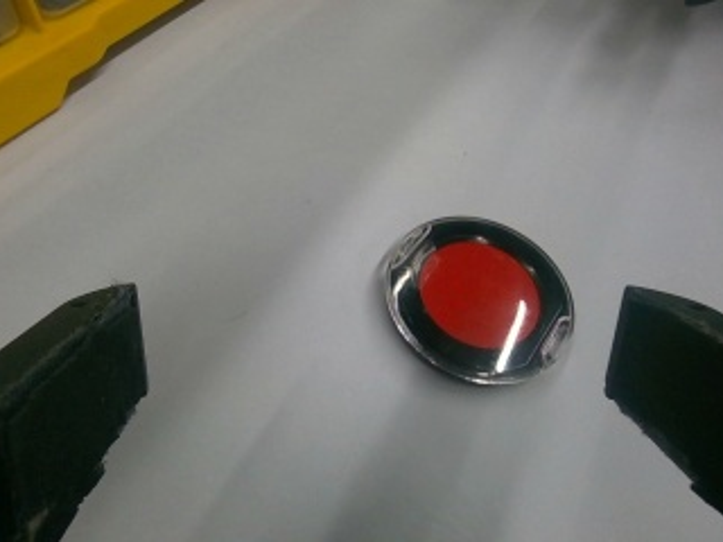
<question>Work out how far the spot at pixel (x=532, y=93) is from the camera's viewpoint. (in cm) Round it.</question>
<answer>Approximately 25 cm.</answer>
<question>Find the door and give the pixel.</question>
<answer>Not in view.</answer>
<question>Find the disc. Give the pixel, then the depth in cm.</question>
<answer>(x=480, y=301), 16 cm</answer>
